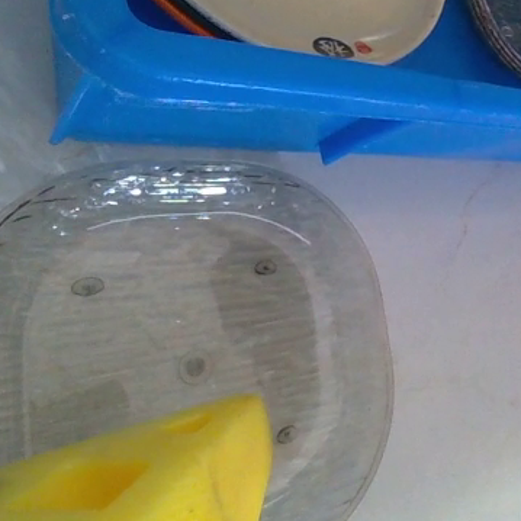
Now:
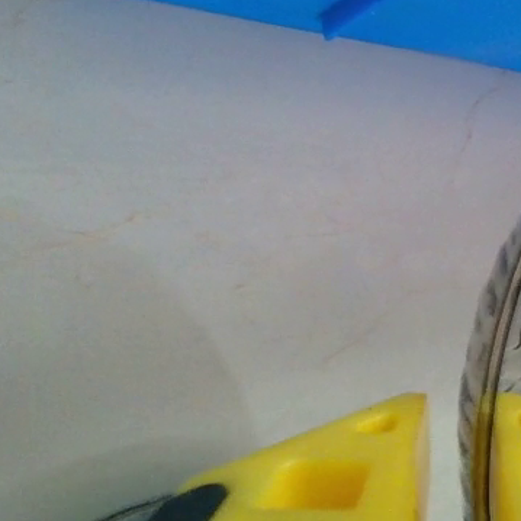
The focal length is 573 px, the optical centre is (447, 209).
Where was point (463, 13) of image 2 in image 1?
[452, 133]
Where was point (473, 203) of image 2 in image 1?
[470, 296]
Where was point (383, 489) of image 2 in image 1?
on the gripper
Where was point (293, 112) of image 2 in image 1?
[296, 231]
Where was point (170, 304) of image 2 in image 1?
hidden
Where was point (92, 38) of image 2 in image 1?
[111, 187]
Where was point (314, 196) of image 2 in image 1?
[316, 309]
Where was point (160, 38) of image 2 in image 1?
[172, 178]
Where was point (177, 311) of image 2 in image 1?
hidden
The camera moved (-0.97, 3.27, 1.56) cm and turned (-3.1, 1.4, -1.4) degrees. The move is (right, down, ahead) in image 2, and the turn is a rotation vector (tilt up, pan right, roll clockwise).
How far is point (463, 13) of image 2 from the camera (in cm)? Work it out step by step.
Same point in image 1: (452, 133)
Lens distortion: small
With the camera's turn undone = (452, 133) rotated by (3.1, -1.4, 1.4) degrees = (440, 101)
Disparity in y = 101 - 13 = 88 px
Pixels from centre = 101 - 209 = -108 px
Depth = (focal length × move down - pixels from centre × move ahead) / disparity = (573 × 3.27 - (-108) × 1.56) / 88 = (1873.71 - (-168.48)) / 88 = 2042.19 / 88 = 23.2 cm
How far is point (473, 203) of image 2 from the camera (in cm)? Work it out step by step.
Same point in image 1: (470, 296)
Lens distortion: small
With the camera's turn undone = (470, 296) rotated by (3.1, -1.4, 1.4) degrees = (454, 265)
Disparity in y = 265 - 203 = 62 px
Pixels from centre = 265 - 209 = 56 px
Depth = (focal length × move down - pixels from centre × move ahead) / disparity = (573 × 3.27 - 56 × 1.56) / 62 = (1873.71 - 87.36) / 62 = 1786.35 / 62 = 28.8 cm
